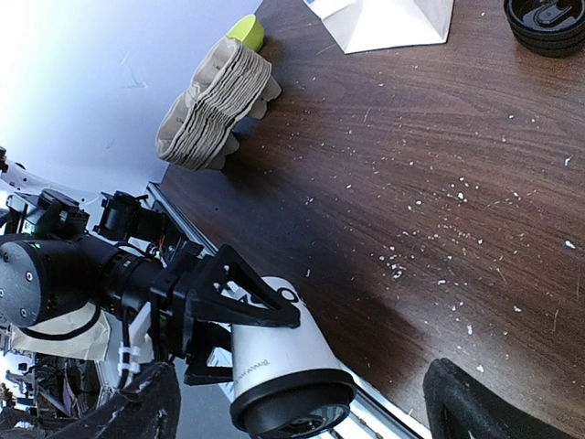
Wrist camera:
What is the direct line distance between the point at (165,398) and the point at (438,111), in mm? A rough figure will do. Leave out the unit.
315
Work out whether the point at (167,46) or the point at (165,398) is the more distant one.
point at (167,46)
Measure how much further back the point at (359,18) is relative to the point at (438,111). [mm] A rough figure will do. Leave out the unit.
55
Checking: how far is the point at (210,259) from my camera right now, in mm? A rough figure will do. Leave out the unit.
214
